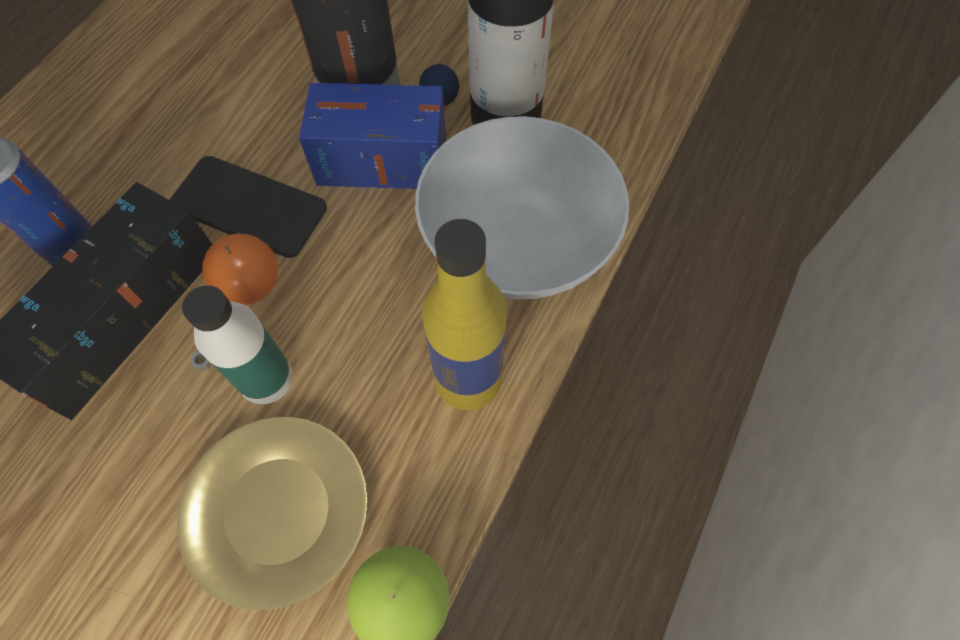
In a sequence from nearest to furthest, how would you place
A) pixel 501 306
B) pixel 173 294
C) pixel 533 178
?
pixel 501 306 → pixel 173 294 → pixel 533 178

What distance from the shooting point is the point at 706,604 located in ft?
3.187

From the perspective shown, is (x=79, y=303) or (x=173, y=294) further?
(x=173, y=294)

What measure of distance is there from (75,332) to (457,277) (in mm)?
342

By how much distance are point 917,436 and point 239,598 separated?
577mm

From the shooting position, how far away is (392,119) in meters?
0.637

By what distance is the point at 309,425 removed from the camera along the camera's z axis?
1.884 feet

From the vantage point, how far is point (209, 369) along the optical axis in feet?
2.008

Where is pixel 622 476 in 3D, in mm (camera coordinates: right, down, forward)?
(257, 283, 1233)

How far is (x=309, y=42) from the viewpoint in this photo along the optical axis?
2.139ft

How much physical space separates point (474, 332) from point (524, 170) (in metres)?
0.273

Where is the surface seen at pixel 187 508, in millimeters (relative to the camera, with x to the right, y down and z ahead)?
(-234, 151, 547)

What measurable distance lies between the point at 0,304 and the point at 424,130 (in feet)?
1.410

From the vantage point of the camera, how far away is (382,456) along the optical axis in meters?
0.578

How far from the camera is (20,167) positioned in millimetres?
552

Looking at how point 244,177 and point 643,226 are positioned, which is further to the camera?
point 643,226

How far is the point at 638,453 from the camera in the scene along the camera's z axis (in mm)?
1251
